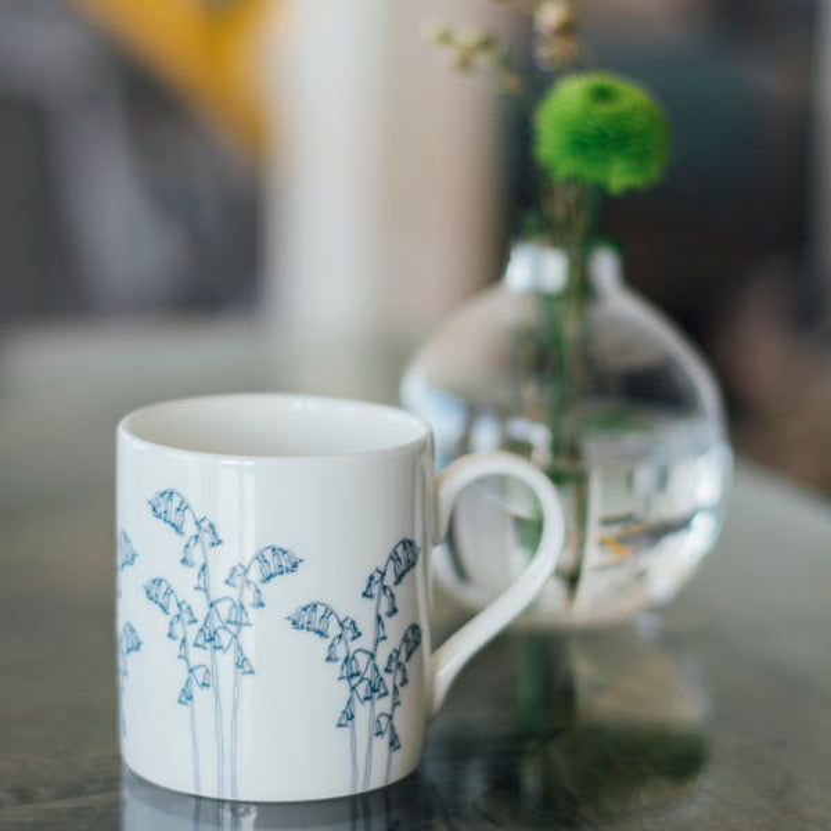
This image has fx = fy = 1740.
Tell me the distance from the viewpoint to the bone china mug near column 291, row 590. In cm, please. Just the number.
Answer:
41
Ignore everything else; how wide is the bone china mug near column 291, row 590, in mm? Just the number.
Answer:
89
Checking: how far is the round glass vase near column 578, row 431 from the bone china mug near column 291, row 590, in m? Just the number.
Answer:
0.14
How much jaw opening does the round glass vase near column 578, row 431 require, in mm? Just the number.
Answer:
115
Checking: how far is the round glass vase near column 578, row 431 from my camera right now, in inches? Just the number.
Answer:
20
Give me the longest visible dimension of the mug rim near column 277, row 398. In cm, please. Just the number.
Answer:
8
